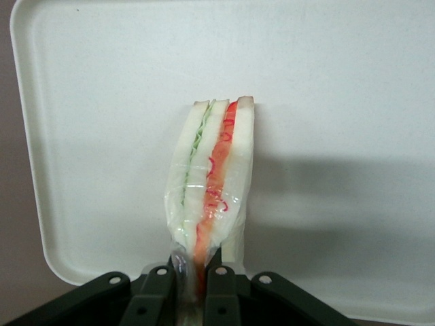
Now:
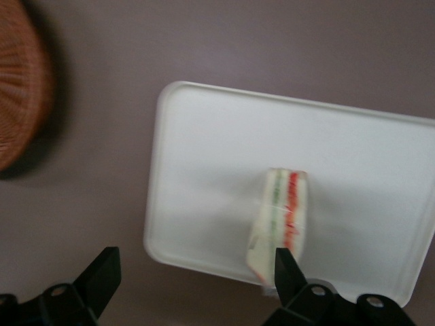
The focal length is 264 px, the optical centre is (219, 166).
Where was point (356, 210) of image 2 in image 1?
[356, 159]
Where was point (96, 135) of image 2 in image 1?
out of view
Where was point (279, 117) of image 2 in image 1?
[202, 20]
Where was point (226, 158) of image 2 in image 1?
[134, 108]
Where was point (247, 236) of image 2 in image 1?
hidden
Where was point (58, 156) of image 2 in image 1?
out of view
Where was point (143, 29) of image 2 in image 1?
out of view
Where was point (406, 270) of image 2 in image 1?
out of view
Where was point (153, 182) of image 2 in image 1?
[38, 165]
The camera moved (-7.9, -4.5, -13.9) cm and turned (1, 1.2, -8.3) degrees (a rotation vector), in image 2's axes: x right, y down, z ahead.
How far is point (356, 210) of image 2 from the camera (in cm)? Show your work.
Same point in image 1: (356, 159)
Lens distortion: small
With the camera's turn undone = (356, 159) rotated by (-1, -1.2, 8.3) degrees = (348, 183)
Disparity in y = 183 − 210 = -27 px
Pixels from centre = 183 − 166 = 17 px
Depth = (focal length × move down − pixels from centre × move ahead) / disparity = (264 × (-4.5) − 17 × (-13.9)) / (-27) = (-1188 − (-236.3)) / (-27) = -951.7 / (-27) = 35.2 cm
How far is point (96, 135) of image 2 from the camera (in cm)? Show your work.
Same point in image 1: out of view, so can't triangulate
Depth by eye ≈ 38.3 cm
